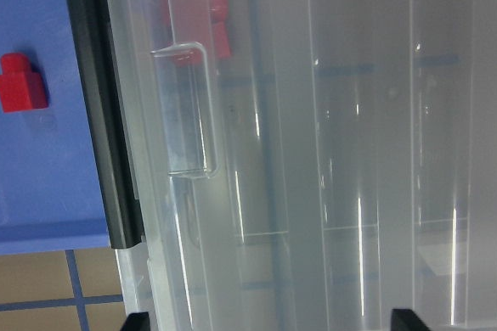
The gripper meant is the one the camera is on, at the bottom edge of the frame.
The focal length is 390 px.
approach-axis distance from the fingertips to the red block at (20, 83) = 245 millimeters
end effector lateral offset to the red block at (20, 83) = left by 230 millimeters
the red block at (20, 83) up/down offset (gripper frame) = up by 125 millimeters
